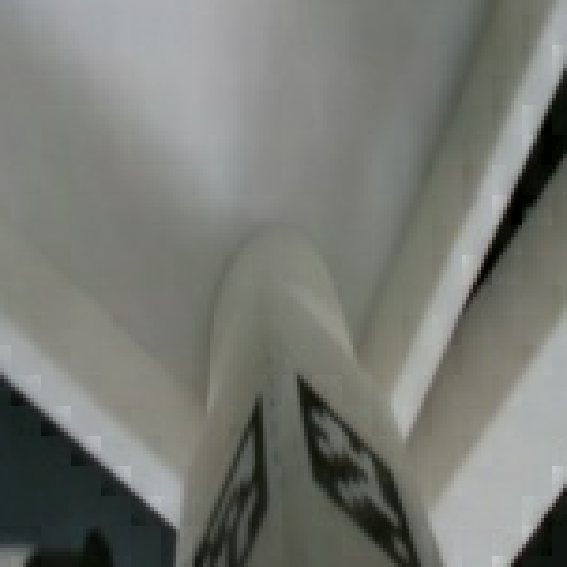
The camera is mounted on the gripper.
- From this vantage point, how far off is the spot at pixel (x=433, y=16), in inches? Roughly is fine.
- 6 in
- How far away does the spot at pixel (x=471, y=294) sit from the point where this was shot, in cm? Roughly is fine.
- 16 cm
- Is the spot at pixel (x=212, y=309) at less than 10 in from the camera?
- yes
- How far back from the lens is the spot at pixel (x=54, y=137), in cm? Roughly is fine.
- 14 cm
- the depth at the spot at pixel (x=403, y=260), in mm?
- 149 mm
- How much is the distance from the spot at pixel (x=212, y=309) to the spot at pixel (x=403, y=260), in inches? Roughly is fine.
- 2 in
